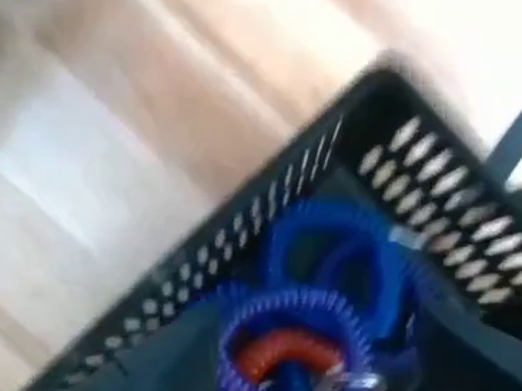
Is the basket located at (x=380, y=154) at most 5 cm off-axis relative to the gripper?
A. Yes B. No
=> A
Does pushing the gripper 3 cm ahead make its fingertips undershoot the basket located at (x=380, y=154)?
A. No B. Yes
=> B
